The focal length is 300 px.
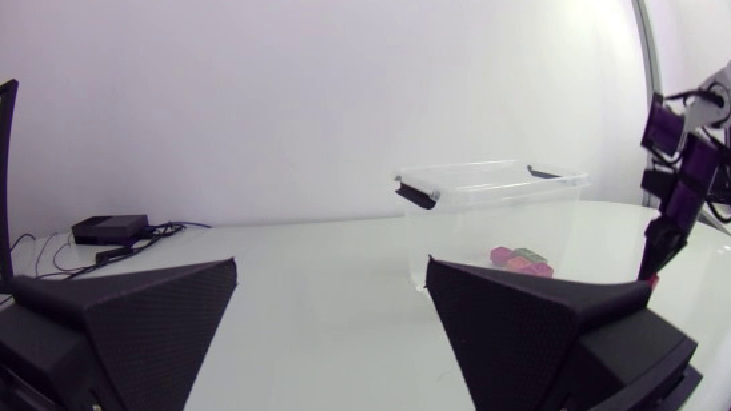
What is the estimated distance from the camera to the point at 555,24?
72.7cm

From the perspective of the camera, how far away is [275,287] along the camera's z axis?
18.54 inches

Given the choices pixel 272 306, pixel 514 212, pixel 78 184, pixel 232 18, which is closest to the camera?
pixel 514 212

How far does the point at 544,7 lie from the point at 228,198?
3.803ft

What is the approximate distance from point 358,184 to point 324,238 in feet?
0.60

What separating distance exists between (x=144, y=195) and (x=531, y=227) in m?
0.94

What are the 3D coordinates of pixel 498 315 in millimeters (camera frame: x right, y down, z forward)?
(34, 28, 68)

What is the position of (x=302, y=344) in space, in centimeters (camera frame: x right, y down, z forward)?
(-7.3, 17.2, 33.8)

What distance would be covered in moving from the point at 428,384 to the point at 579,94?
3.386ft

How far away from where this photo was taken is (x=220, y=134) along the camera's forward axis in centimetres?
70.4

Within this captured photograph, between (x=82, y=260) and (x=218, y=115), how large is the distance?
53.2cm

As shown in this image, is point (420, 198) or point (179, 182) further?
point (179, 182)

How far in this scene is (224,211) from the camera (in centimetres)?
76.4

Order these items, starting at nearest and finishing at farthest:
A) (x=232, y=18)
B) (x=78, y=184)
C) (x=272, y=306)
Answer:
1. (x=272, y=306)
2. (x=232, y=18)
3. (x=78, y=184)

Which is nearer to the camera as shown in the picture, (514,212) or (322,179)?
(514,212)

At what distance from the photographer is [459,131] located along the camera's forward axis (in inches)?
31.02

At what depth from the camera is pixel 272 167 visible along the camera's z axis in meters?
0.75

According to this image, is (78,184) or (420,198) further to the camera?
(78,184)

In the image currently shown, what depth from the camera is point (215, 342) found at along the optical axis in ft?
1.07

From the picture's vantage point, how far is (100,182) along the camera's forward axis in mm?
679

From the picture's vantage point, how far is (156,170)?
70.2 cm

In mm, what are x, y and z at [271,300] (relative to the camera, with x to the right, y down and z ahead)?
(-141, 148, 432)

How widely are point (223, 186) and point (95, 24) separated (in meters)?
0.72
